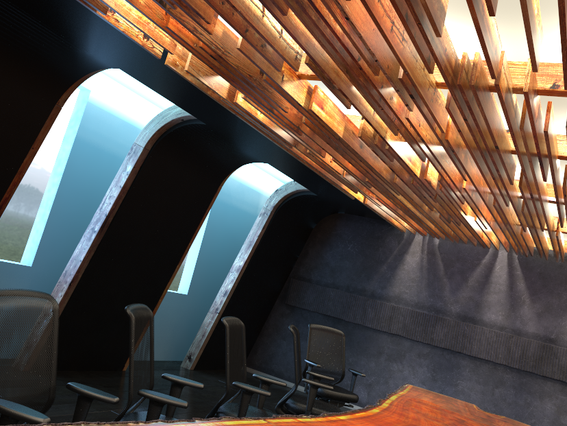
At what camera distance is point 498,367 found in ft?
30.7

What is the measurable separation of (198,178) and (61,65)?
2.80m

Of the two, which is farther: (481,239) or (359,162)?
(481,239)

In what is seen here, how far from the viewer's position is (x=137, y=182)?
681cm

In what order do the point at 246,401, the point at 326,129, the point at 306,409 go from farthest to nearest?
1. the point at 306,409
2. the point at 326,129
3. the point at 246,401

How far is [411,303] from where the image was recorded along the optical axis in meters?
10.0

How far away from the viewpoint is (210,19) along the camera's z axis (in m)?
3.38

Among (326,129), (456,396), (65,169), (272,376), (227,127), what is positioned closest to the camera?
(326,129)

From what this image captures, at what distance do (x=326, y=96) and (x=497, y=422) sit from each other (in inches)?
154

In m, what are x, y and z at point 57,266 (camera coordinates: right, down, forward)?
(-2.78, 0.65, 7.46)

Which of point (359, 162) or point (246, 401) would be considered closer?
point (246, 401)

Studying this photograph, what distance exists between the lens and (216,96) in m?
4.99

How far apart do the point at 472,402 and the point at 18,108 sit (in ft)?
24.9

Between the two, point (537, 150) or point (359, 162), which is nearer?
point (537, 150)

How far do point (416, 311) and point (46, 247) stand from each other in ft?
19.0

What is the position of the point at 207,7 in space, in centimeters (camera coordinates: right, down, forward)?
(-44, -118, 334)

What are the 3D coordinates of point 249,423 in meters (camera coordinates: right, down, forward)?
(-0.19, 1.14, 3.46)

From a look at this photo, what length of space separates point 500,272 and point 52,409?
675 cm

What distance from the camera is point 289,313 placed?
1091 centimetres

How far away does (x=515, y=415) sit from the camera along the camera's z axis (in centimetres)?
913

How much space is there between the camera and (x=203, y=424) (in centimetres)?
317

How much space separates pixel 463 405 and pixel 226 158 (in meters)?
3.98

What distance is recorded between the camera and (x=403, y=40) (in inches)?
128
